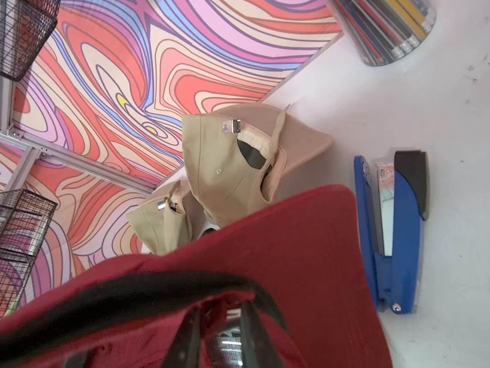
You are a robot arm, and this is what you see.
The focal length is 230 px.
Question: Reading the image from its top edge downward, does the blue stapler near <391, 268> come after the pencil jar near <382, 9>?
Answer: yes

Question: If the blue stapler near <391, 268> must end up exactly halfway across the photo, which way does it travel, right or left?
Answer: left

